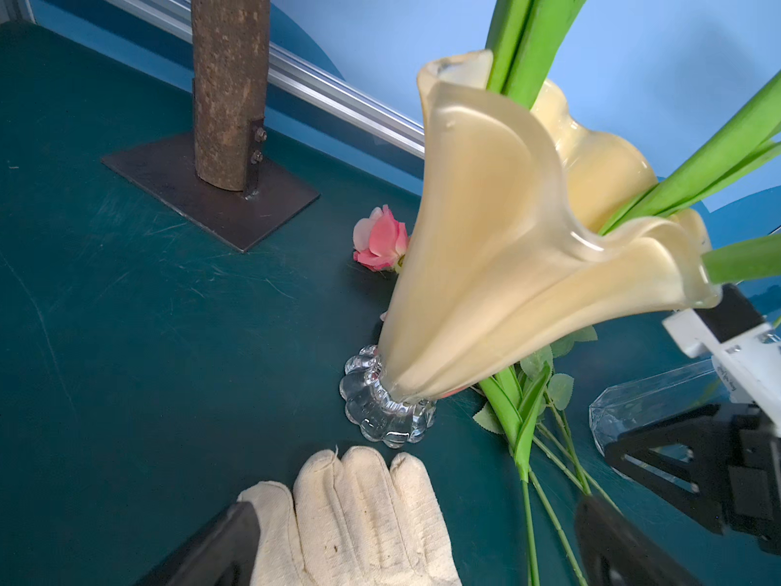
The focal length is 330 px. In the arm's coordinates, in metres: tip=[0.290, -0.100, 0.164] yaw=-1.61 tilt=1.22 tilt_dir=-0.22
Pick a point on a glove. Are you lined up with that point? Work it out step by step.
Glove: pixel (364, 532)
Where the gripper would land, going straight down: (310, 556)
Error right in the image ≈ 0.031 m
Error up in the image ≈ 0.014 m
Image right, in the arm's axes = (cos(yaw), sin(yaw)) = (cos(-1.61), sin(-1.61)) = (-0.039, -0.999)
Image up, in the arm's axes = (-sin(yaw), cos(yaw)) = (0.999, -0.039)
Move = error right × image right + error up × image up = 0.031 × (-0.039, -0.999) + 0.014 × (0.999, -0.039) = (0.013, -0.032) m
Goal = tip + move = (0.290, -0.100) + (0.013, -0.032) = (0.303, -0.132) m
Distance to move = √(0.013² + (-0.032)²) = 0.035 m
Lined up (within 0.02 m)? 0.035 ≥ 0.02, so no
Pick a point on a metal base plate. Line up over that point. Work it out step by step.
Metal base plate: pixel (156, 165)
Where the gripper would land, going straight down: (310, 556)
Error right in the image ≈ -0.199 m
Error up in the image ≈ 0.271 m
Image right, in the arm's axes = (cos(yaw), sin(yaw)) = (cos(-1.61), sin(-1.61)) = (-0.039, -0.999)
Image up, in the arm's axes = (-sin(yaw), cos(yaw)) = (0.999, -0.039)
Move = error right × image right + error up × image up = -0.199 × (-0.039, -0.999) + 0.271 × (0.999, -0.039) = (0.278, 0.188) m
Goal = tip + move = (0.290, -0.100) + (0.278, 0.188) = (0.568, 0.088) m
Distance to move = √(0.278² + 0.188²) = 0.336 m
Lined up to begin with (within 0.02 m)? 0.336 ≥ 0.02, so no
